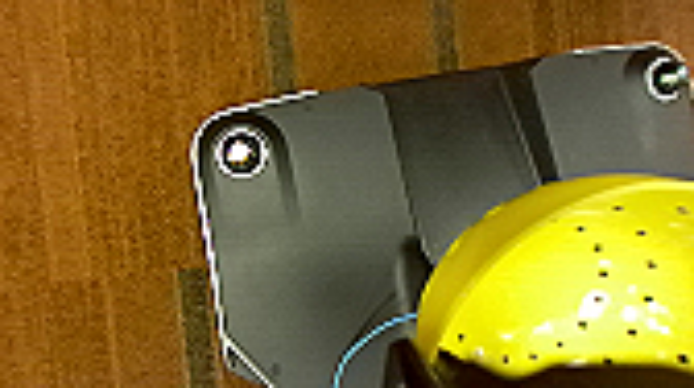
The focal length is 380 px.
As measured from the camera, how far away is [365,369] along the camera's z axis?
39.2cm

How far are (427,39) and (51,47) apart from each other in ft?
2.158

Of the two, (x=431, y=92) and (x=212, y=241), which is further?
(x=431, y=92)

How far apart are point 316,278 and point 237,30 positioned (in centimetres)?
49.0

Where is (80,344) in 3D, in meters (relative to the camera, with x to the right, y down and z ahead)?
(-0.456, 0.259, 0.641)

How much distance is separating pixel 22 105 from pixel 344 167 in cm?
57.9

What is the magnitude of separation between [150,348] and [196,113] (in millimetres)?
422

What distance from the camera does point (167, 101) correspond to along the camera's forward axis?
2.142 ft

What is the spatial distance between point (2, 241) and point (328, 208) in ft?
1.924

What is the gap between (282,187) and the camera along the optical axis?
1.371 ft

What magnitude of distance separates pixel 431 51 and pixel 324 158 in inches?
16.64

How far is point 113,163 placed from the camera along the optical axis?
0.641 m

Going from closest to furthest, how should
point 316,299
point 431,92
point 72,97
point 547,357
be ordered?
point 547,357 < point 316,299 < point 431,92 < point 72,97

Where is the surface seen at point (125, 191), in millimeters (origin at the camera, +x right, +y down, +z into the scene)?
(-380, -3, 645)

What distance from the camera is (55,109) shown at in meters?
0.628

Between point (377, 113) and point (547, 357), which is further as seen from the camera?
point (377, 113)

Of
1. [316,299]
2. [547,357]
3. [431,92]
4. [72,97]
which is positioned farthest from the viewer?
[72,97]

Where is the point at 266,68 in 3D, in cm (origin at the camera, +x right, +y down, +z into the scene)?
(-14.6, -22.8, 67.7)

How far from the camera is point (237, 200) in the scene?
0.411 meters

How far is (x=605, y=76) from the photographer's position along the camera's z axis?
49.8 centimetres

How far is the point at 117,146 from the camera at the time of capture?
0.642 meters

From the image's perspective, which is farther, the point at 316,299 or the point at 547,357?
the point at 316,299

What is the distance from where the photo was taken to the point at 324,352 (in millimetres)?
394
